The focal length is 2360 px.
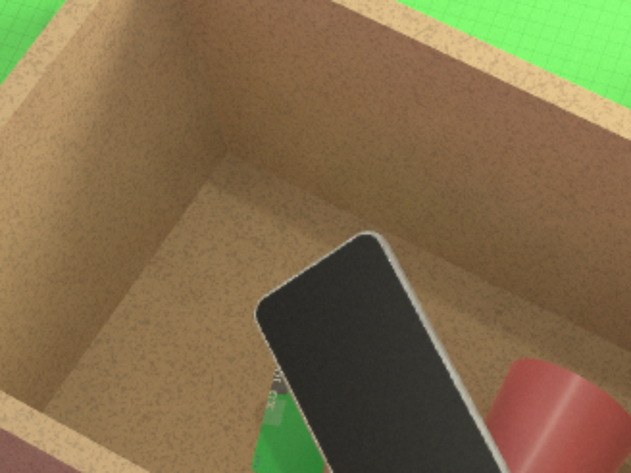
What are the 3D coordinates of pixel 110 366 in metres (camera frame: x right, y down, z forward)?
(-0.107, 0.068, 1.243)

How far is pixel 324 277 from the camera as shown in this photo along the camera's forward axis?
1.129 m

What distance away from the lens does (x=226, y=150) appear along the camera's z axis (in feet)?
4.246

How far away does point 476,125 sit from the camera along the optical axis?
3.602 feet

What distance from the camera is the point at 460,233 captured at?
1210 mm

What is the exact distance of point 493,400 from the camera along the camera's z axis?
121.0 centimetres

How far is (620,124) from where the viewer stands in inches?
40.49

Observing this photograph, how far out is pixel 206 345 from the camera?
1243 millimetres

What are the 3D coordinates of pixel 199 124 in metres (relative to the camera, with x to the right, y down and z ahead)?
(-0.061, -0.059, 1.247)

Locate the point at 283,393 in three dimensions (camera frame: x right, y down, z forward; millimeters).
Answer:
(-16, 81, 1224)

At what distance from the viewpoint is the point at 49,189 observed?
3.703 feet

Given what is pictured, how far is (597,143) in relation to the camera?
104.4 centimetres
